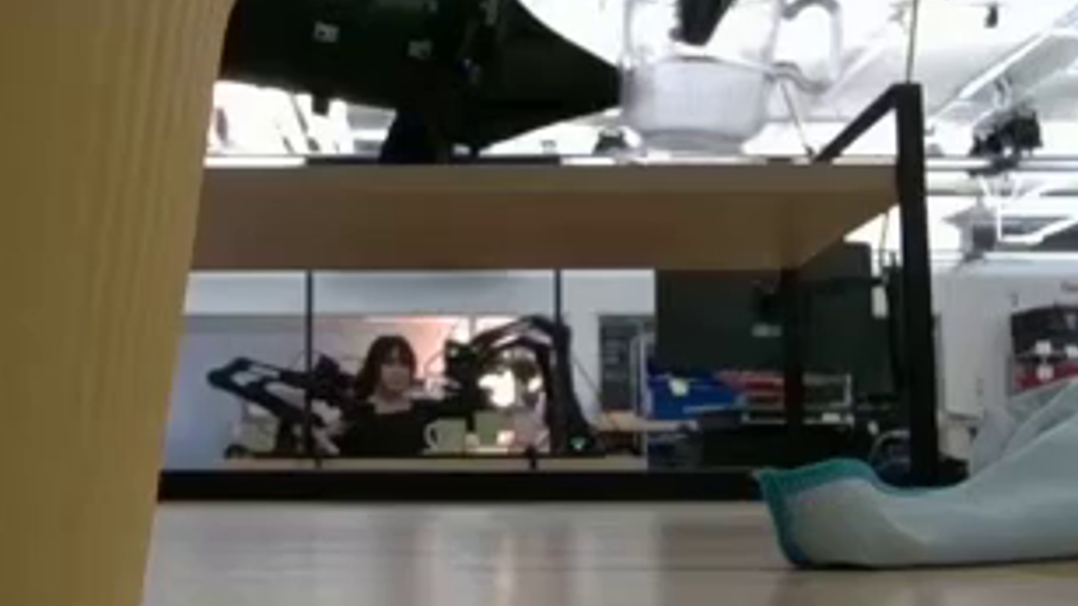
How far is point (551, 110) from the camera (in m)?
0.528
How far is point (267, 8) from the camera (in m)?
0.499
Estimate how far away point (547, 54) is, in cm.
51.9
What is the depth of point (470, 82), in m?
0.539
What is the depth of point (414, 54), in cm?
49.5
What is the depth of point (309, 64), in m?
0.508
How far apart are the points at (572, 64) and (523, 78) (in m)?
0.028
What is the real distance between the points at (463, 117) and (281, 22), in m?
0.094
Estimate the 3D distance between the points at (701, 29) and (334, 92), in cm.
17.7
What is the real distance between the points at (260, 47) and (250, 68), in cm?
1.3
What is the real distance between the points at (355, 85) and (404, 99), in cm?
2.3
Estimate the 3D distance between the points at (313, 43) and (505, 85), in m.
0.086
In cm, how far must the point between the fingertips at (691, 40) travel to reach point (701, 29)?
0.9
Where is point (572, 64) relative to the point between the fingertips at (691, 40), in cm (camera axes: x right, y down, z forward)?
-6.0, 1.9, -3.0
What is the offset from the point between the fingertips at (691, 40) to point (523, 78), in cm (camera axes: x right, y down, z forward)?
-8.4, 2.8, -4.3
